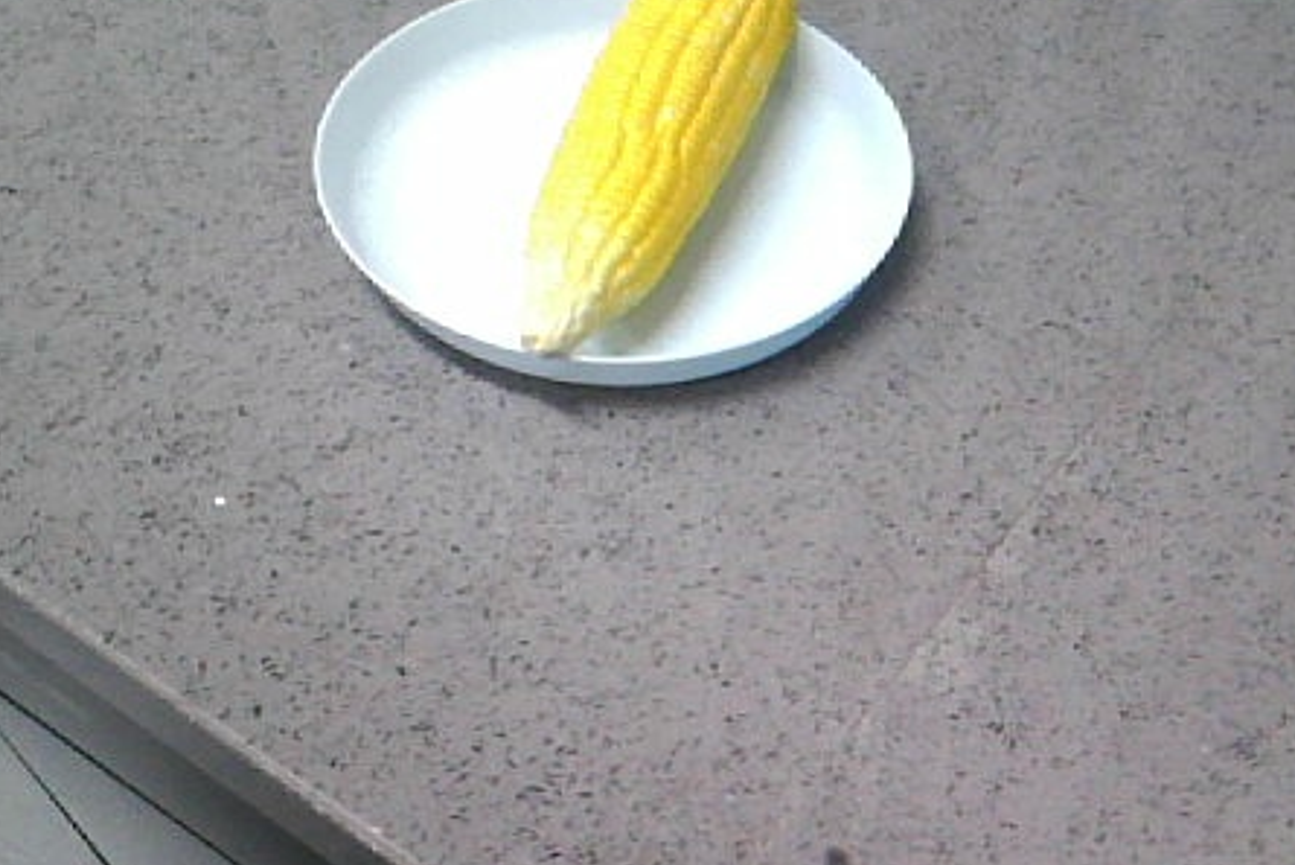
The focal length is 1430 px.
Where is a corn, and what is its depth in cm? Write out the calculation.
Pixel: (694, 50)
Edge pixels: (574, 113), (717, 185)
Apparent size = √((717 − 574)² + (185 − 113)²) = 160 px
True size ≈ 4.6 cm
Depth = focal length × true size ÷ apparent size = 1430 × 4.6 ÷ 160 = 41.1 cm
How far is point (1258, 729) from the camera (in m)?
0.37
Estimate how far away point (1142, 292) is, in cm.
46.2
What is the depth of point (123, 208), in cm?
44.7
